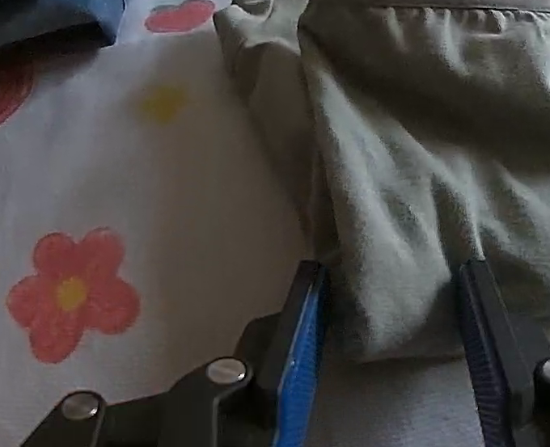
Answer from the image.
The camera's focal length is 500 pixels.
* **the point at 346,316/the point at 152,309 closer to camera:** The point at 346,316.
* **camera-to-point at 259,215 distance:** 15.1 cm.
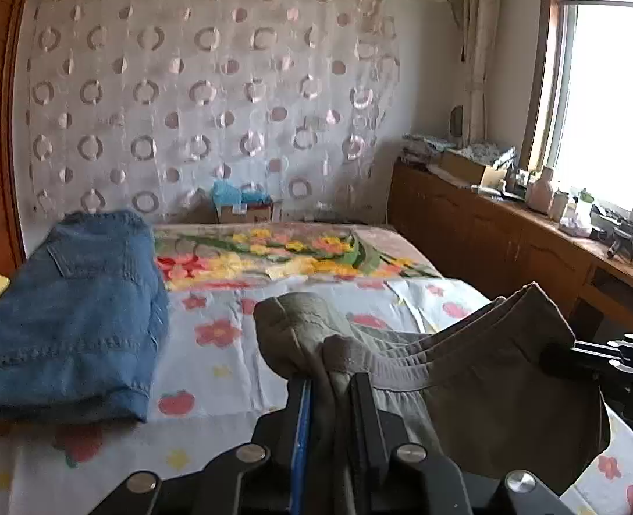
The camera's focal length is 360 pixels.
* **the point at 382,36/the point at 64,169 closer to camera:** The point at 64,169.
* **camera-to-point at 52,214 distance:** 168.6 cm.
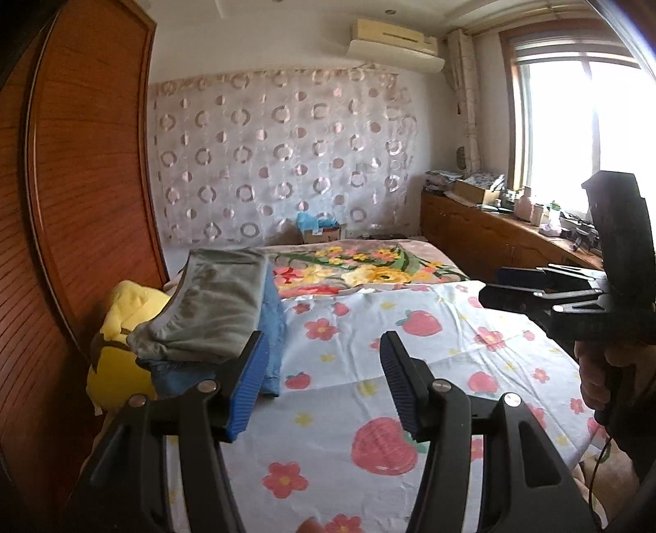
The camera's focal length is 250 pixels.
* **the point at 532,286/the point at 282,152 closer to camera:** The point at 532,286.
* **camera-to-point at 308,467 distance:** 20.0 cm.
